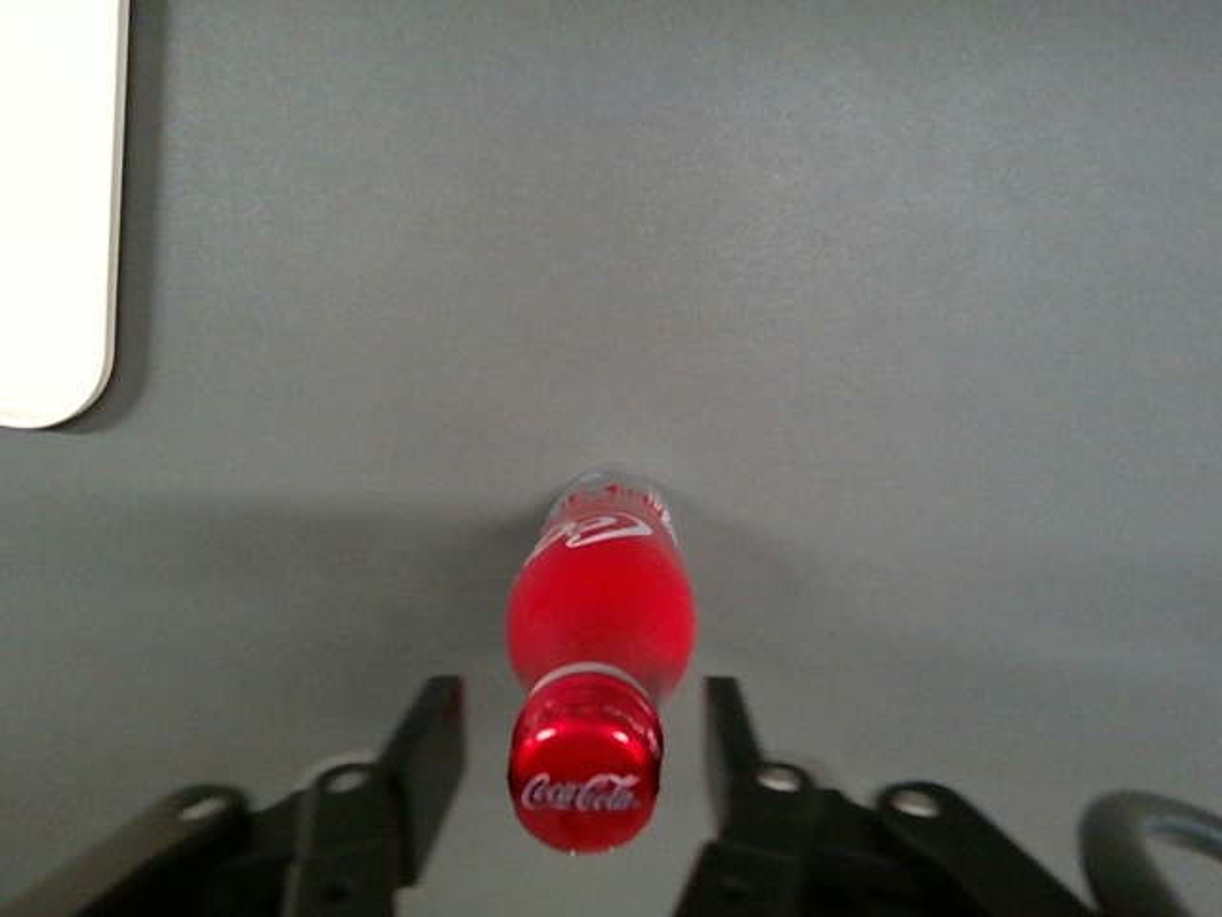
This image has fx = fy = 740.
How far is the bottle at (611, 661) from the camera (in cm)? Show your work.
True size ≈ 4.1 cm
Endpoints: (512, 661), (686, 661)
Apparent size = 686 - 512 = 174 px
Depth = focal length · true size / apparent size = 740 · 4.1 / 174 = 17.4 cm
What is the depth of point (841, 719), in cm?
31.7
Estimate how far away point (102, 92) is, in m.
0.274
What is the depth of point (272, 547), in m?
0.304
